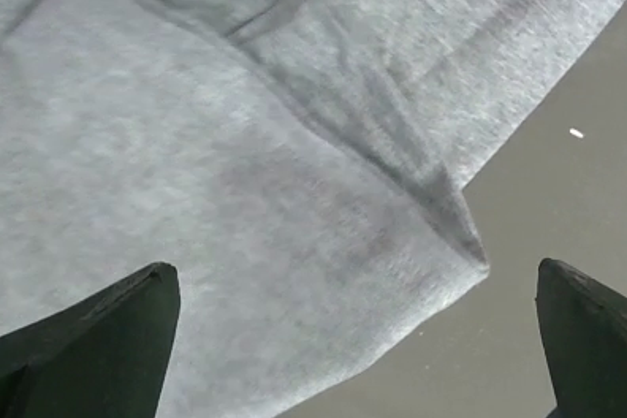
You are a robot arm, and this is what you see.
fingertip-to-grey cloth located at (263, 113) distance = 0.089 meters
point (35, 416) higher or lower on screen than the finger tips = lower
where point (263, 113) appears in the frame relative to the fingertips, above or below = above
